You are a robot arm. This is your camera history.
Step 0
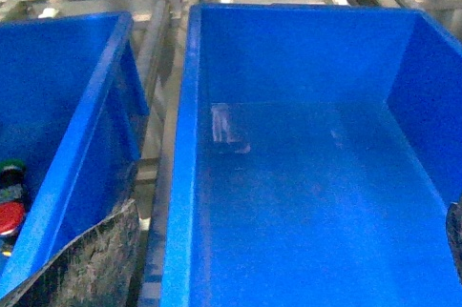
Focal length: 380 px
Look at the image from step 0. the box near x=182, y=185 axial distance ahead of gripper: 150 mm
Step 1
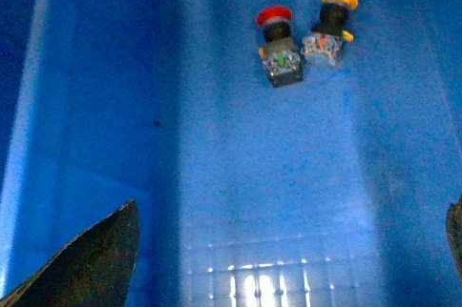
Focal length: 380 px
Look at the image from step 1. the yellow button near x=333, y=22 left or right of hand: right
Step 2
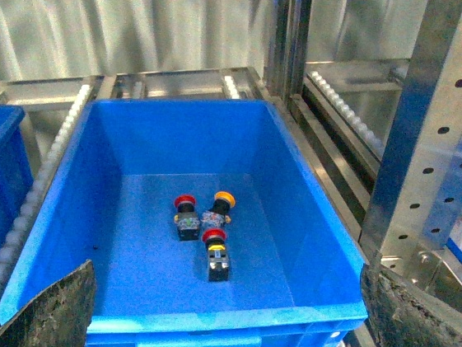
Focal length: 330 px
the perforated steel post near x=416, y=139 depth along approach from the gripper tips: 266 mm
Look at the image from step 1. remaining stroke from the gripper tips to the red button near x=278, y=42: 316 mm
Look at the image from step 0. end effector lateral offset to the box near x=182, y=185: 66 mm to the left
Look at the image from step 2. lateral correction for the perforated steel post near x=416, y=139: 229 mm to the right
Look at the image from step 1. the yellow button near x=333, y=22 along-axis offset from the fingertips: 325 mm
